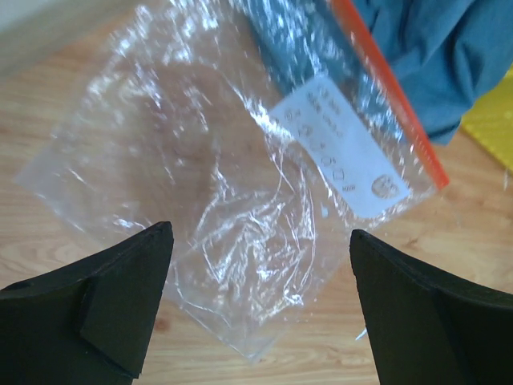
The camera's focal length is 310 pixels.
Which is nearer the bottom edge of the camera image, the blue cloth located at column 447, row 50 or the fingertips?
The fingertips.
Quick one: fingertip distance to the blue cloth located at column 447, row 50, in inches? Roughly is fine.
9 in.
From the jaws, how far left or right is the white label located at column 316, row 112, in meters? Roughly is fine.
Right 0.04 m.
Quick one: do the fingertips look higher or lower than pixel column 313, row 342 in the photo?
Higher.
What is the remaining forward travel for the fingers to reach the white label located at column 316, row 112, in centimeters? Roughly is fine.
14 cm.
